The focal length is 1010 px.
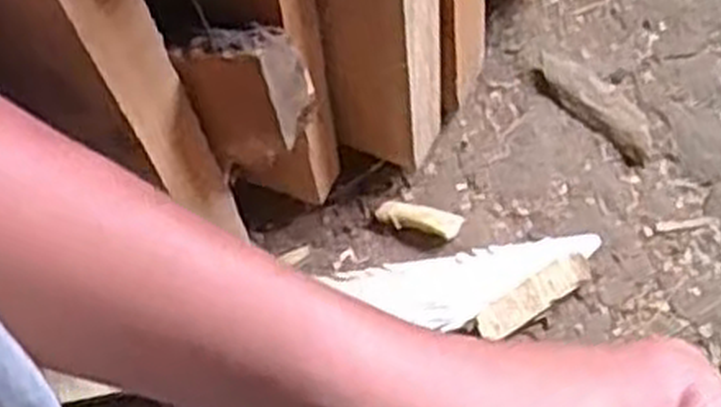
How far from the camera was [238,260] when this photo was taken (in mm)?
259

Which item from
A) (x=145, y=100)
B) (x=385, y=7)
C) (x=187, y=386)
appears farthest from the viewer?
(x=385, y=7)

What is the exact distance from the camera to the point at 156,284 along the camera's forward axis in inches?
10.04

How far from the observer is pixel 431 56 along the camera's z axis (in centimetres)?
49.2

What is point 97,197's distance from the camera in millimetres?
264

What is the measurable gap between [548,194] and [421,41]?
0.13m

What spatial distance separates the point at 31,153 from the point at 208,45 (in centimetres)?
13.6

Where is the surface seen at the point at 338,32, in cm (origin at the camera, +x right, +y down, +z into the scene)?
(-1.0, -7.7, 45.9)

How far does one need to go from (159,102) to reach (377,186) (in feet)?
0.65

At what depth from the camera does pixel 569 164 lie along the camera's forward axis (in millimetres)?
553

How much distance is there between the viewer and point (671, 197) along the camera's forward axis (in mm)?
543

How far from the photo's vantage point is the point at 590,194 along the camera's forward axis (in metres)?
0.55

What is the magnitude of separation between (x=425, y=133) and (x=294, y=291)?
0.29 m

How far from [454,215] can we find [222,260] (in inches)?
11.87

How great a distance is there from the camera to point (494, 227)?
0.55 m

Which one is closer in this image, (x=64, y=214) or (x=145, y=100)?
(x=64, y=214)

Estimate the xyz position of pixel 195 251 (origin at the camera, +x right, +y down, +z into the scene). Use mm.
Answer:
(-42, 12, 259)

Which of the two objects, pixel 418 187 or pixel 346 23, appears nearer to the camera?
pixel 346 23

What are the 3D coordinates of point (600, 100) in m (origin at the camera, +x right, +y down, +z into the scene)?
(0.135, -0.058, 0.562)

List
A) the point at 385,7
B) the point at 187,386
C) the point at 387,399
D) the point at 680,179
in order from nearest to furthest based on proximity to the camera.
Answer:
the point at 387,399 → the point at 187,386 → the point at 385,7 → the point at 680,179

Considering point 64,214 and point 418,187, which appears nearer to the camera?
point 64,214

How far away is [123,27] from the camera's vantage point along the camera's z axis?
13.92 inches

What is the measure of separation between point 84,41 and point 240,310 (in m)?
0.13
